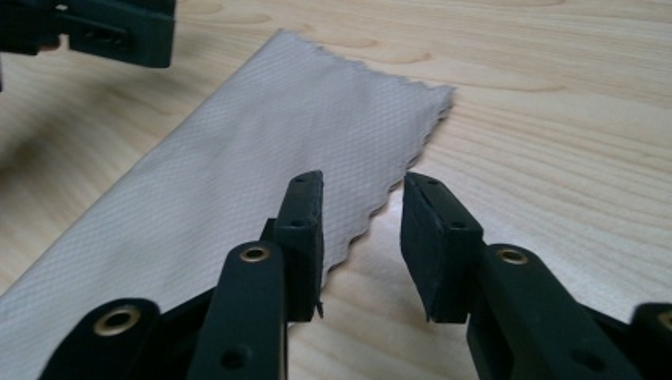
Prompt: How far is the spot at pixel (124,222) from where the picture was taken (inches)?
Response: 6.7 in

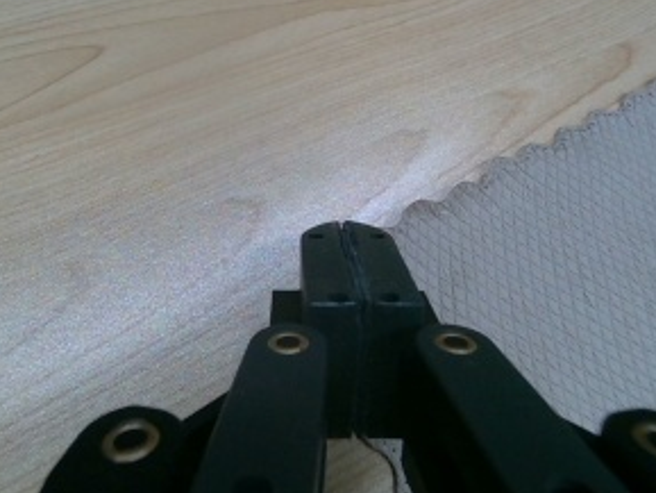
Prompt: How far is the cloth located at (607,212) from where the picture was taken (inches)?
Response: 5.3 in

